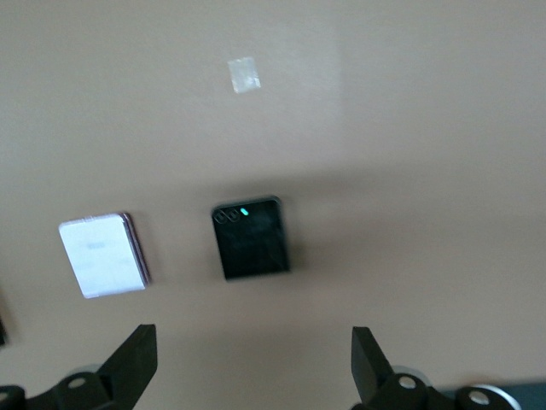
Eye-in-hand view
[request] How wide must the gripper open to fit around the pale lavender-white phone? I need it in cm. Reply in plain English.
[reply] To grasp the pale lavender-white phone, the gripper must open about 7.7 centimetres.
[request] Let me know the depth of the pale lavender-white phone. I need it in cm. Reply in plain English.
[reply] Looking through the camera, the pale lavender-white phone is about 35.1 centimetres away.
